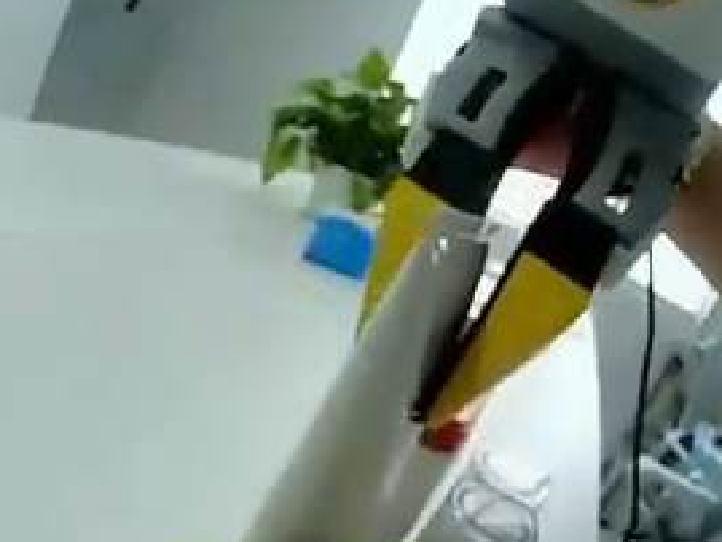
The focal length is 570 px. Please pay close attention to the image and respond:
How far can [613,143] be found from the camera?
15.6 centimetres

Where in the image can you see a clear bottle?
(489, 513)

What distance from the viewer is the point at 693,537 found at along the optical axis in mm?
1212

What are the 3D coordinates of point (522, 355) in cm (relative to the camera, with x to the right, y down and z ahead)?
(3.8, 1.9, 12.8)

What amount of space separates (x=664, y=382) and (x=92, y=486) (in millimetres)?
2223

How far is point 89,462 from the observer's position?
251mm

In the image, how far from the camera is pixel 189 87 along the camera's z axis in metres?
2.968

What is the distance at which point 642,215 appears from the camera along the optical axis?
0.146 metres

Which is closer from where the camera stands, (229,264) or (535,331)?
(535,331)

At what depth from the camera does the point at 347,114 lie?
3.499ft

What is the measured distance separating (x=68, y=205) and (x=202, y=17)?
2.726 metres

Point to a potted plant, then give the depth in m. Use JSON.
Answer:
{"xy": [347, 127], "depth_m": 1.075}

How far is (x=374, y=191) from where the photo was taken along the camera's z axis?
3.611 feet

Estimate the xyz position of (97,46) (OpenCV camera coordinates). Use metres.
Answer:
(-1.626, -1.461, 3.150)

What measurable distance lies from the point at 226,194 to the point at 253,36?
208.8 centimetres

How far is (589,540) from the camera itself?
38.6 centimetres

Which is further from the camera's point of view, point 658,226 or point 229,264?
point 229,264

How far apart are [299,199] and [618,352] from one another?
1.557m

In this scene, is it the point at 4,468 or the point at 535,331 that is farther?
the point at 4,468

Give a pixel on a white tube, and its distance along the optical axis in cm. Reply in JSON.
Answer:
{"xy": [361, 436], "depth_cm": 10.8}
